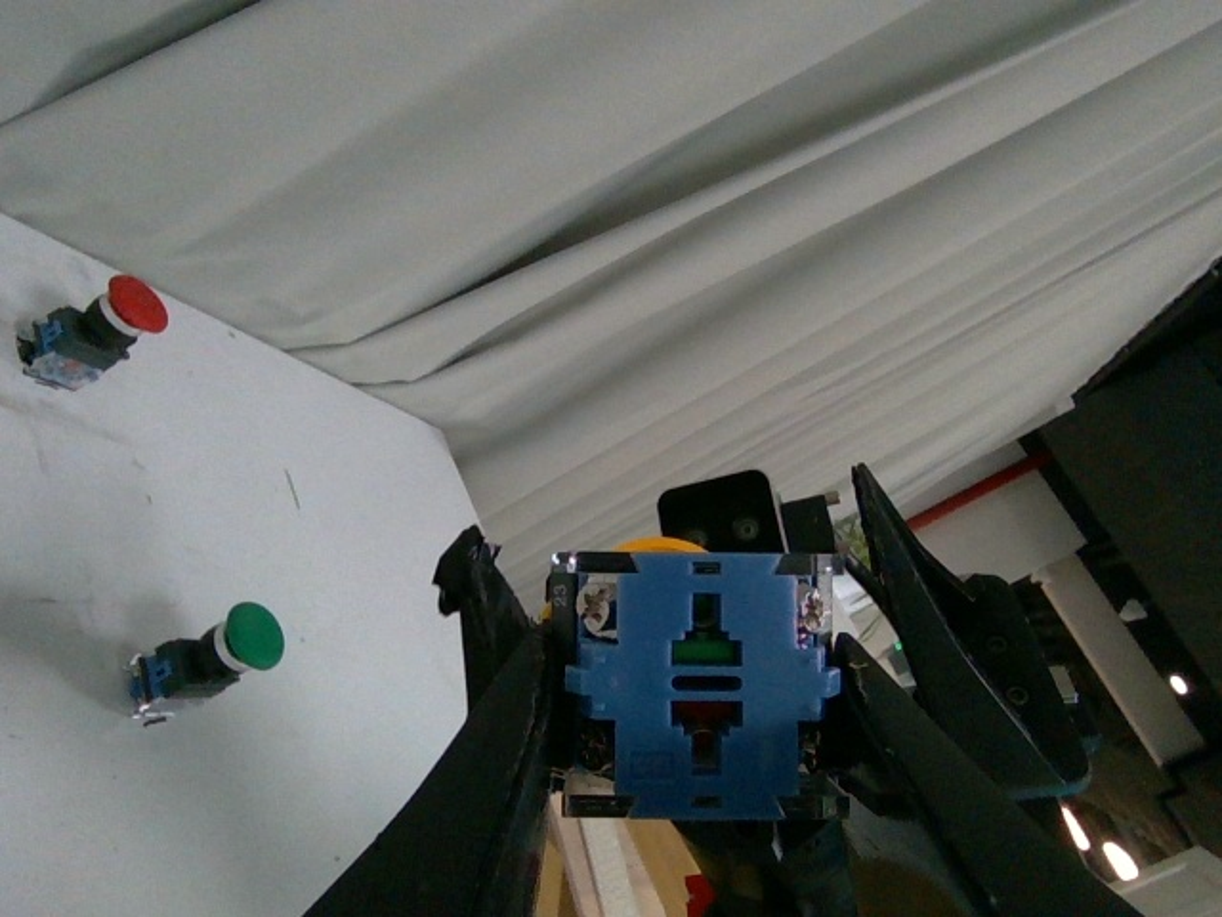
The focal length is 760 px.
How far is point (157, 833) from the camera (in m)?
0.369
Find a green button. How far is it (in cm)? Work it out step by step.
Location: (252, 629)
Endpoints: (254, 604), (254, 667)
Size in pixels = 667 - 604 = 63 px
Real size ≈ 3.3 cm
Distance from the camera = focal length × real size / size in pixels = 760 × 3.3 / 63 = 39.8 cm
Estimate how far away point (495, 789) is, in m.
0.069
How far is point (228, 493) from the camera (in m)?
0.549
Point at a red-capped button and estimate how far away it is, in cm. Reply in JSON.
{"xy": [134, 300], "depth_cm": 43.9}
